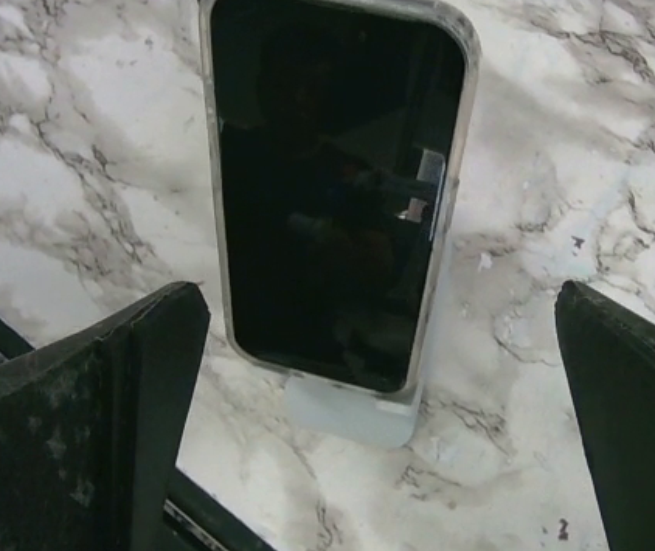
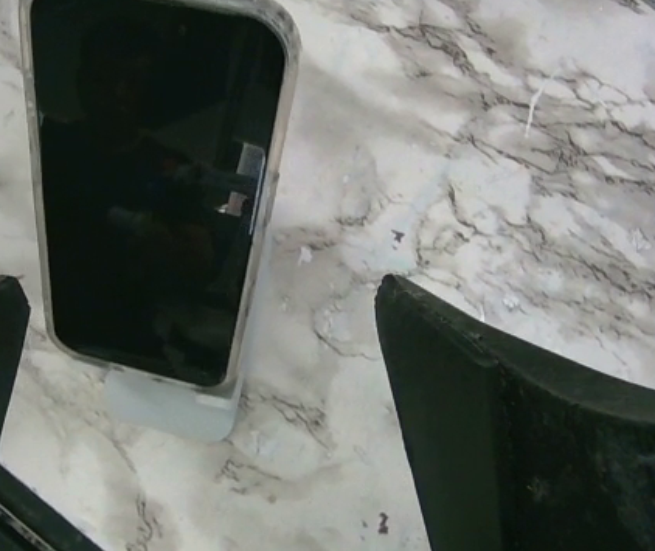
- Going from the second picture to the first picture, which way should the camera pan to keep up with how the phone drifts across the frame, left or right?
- Right.
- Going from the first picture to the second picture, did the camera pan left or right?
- Right.
